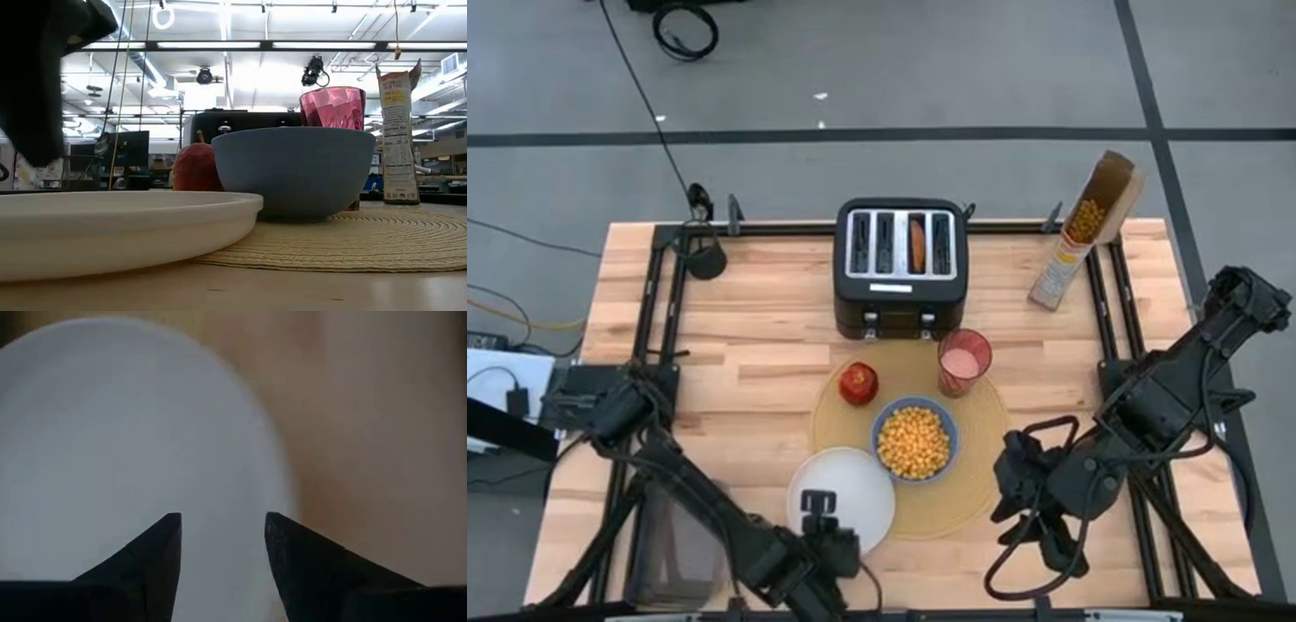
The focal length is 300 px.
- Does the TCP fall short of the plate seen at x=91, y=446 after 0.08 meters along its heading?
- no
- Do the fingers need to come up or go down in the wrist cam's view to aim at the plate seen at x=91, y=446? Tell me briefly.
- Up, in its own frame.
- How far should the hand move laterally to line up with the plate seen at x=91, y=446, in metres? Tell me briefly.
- Estimate: 0.070 meters to the left.
